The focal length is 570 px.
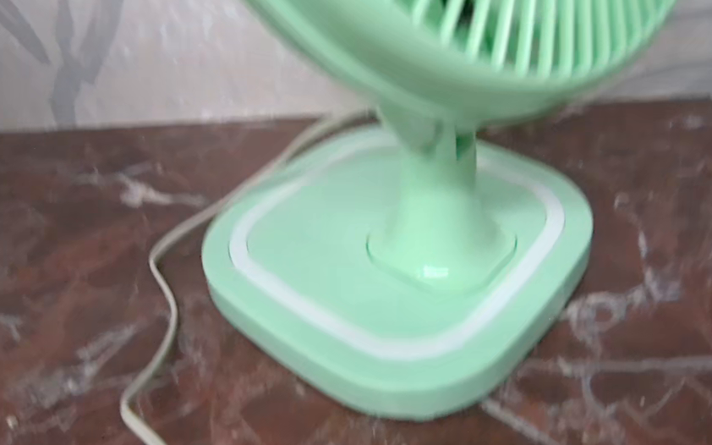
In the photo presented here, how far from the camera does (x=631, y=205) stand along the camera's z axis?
0.347 meters

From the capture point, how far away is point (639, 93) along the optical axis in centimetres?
48.3

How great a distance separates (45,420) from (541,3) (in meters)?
0.268

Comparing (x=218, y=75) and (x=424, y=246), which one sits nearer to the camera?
(x=424, y=246)

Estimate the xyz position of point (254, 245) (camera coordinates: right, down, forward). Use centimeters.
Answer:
(-5.6, 1.2, 32.1)

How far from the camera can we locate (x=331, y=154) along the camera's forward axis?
0.385 m

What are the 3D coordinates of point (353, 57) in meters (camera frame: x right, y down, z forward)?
(0.000, -0.040, 0.149)

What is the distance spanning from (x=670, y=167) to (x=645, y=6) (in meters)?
0.223

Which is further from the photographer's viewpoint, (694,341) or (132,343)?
(132,343)

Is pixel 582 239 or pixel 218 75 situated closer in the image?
pixel 582 239

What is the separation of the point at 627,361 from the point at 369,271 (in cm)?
13.1

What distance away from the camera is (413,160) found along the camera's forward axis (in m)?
0.265

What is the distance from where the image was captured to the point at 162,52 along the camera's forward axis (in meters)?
0.503

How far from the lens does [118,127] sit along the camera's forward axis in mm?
499

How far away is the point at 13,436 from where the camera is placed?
268 mm

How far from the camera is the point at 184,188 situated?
0.413 m

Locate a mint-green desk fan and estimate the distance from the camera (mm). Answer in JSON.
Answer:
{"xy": [414, 16], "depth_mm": 139}

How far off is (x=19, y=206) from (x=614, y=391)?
398mm
